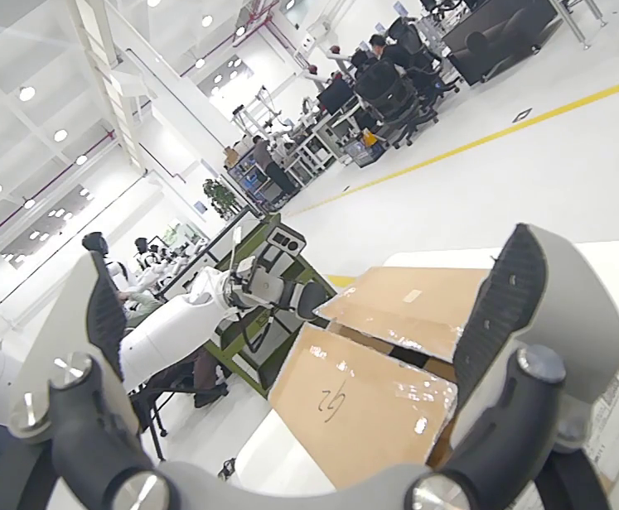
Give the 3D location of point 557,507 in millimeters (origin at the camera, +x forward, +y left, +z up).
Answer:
(73, -46, -48)

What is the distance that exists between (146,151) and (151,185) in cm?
55.0

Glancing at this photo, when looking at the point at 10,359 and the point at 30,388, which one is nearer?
the point at 30,388

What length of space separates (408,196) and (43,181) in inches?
234.78

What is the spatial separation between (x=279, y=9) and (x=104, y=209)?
4.220m

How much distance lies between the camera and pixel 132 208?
20.369 feet

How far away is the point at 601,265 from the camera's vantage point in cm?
48.0

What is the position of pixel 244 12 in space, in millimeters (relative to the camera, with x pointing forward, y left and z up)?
(6002, 1064, 3878)

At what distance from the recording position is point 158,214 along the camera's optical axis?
6.242m

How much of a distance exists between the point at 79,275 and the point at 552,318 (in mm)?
115

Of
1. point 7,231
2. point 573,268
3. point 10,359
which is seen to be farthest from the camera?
point 7,231

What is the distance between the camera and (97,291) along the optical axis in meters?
0.104

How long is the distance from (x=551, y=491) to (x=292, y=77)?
21.197 feet

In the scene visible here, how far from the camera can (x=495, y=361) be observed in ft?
0.263

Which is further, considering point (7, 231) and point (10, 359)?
point (7, 231)

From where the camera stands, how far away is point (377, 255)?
266.0cm

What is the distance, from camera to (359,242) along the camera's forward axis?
309.6 centimetres

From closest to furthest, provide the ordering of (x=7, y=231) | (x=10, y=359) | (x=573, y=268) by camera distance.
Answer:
(x=573, y=268), (x=10, y=359), (x=7, y=231)

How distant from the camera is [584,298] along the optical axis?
0.075 metres

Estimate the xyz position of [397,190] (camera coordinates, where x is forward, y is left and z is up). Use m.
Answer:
(3.383, -0.736, 0.570)

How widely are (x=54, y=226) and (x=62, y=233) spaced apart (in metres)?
0.172

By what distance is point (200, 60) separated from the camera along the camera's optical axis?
19.701ft
